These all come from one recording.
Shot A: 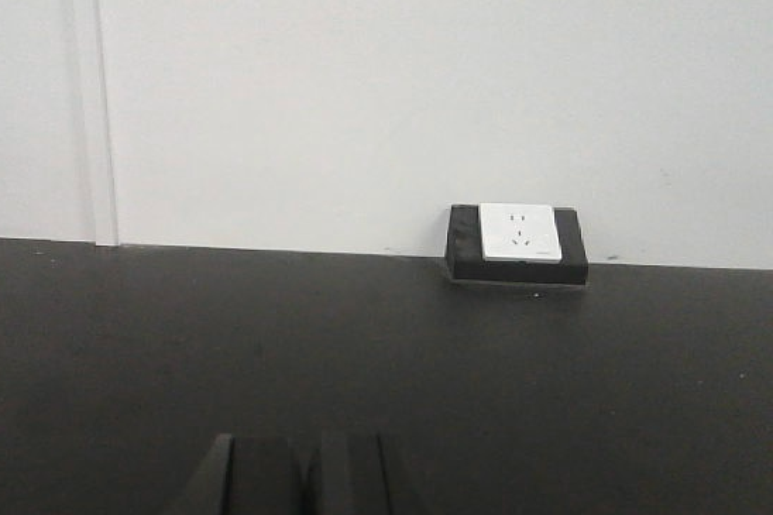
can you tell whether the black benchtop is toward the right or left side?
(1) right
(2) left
(2)
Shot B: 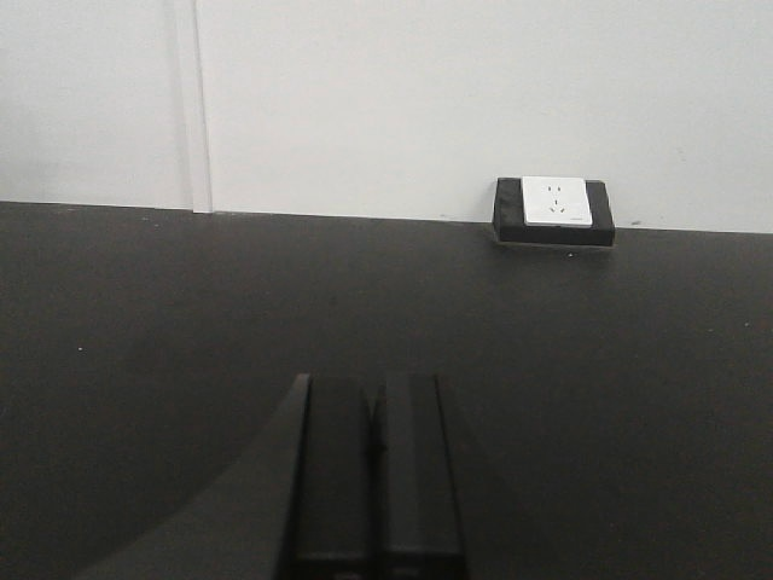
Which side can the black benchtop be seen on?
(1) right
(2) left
(1)
